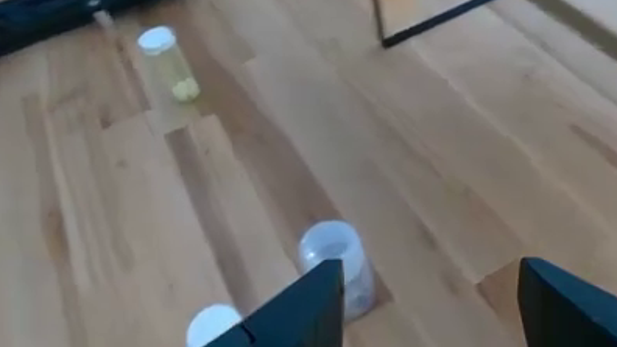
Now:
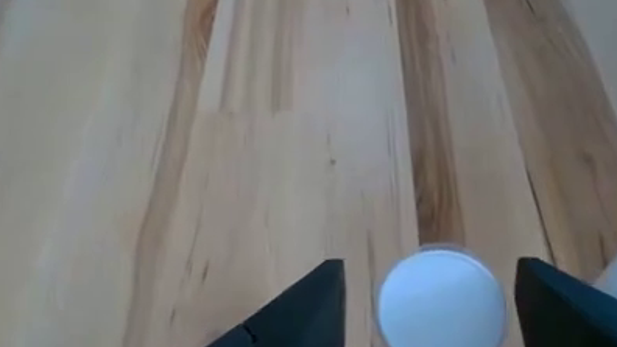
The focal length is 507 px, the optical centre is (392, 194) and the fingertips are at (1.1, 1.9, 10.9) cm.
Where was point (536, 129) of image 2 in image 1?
[280, 212]
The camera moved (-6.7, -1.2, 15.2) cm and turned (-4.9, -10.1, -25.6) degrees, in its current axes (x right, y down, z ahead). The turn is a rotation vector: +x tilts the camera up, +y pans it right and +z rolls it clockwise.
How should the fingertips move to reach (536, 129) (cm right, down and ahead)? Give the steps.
Same point in image 1: (280, 212)
Lens distortion: small
Without the rotation = (280, 212) rotated by (4.9, 10.1, 25.6) degrees = (381, 140)
Shift in x = 381 - 536 = -155 px
Pixels from centre = 381 - 392 = -11 px
Depth = (focal length * move right - pixels from centre * move ahead) / shift = (507 * (-6.7) - (-11) * 15.2) / (-155) = (-3396.9 - (-167.2)) / (-155) = -3229.7 / (-155) = 20.8 cm
Right of the camera = (x - centre x) * depth / focal length = (536 - 392) * 20.8 / 507 = 5.9 cm
Down from the camera = (y - centre y) * depth / focal length = (129 - 194) * 20.8 / 507 = -2.7 cm
From the fingertips = (right, down, depth) - fingertips = (5.9, -2.7, 20.8) - (1.1, 1.9, 10.9) = (4.8, -4.6, 9.9) cm
Would the fingertips close on that exact spot? no
